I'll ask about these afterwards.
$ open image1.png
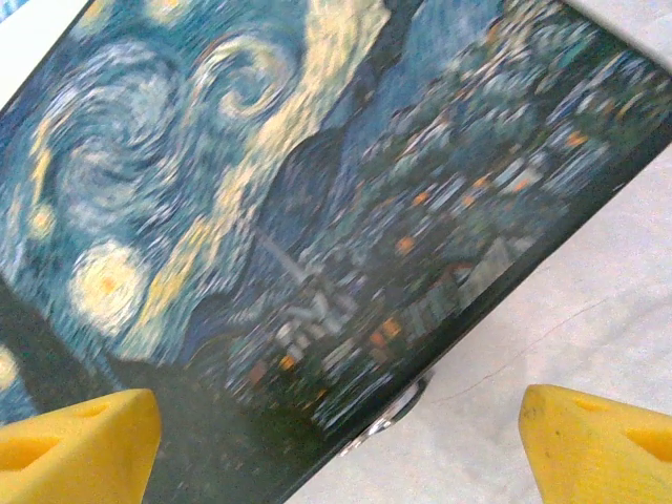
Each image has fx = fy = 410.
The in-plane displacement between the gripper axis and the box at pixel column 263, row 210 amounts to 2.2 cm to the left and 2.8 cm up.
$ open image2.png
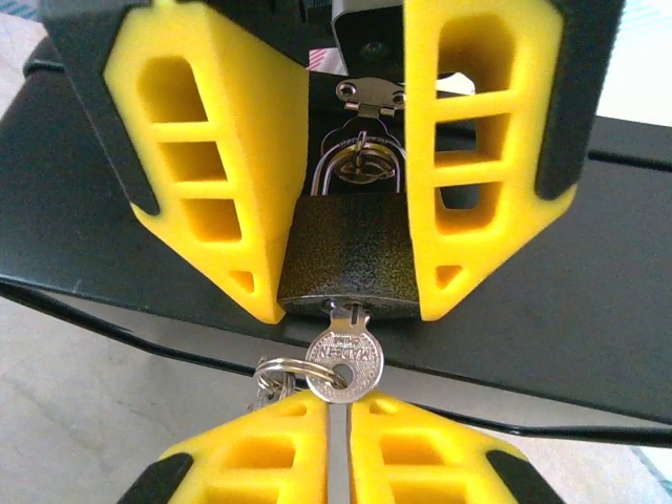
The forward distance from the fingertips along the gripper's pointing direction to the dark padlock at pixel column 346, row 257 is 1.1 cm.
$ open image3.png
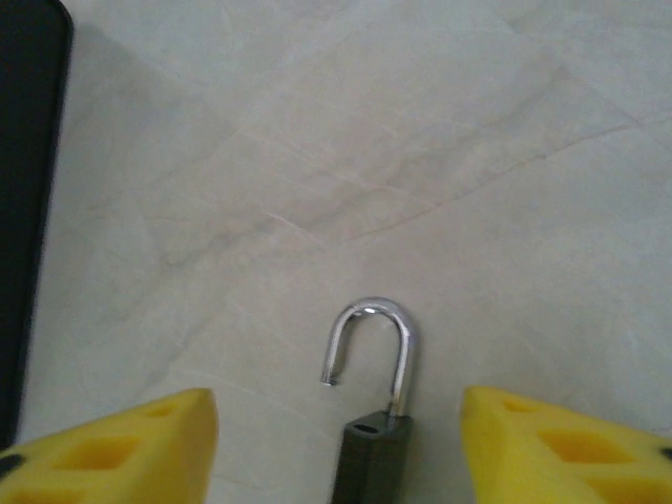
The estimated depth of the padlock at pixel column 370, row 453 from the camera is 8.8 cm.
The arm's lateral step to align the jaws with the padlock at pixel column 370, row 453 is 0.7 cm to the right.
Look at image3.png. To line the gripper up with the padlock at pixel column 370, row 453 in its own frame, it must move 0.5 cm down.
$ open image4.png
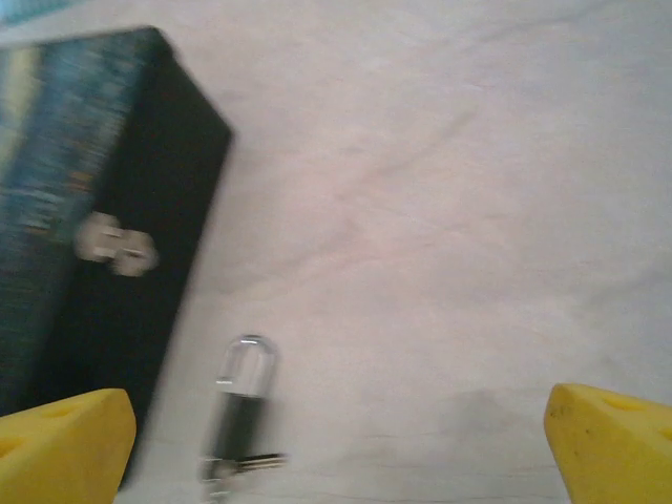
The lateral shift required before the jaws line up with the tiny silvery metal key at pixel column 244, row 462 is 4.5 cm to the left.
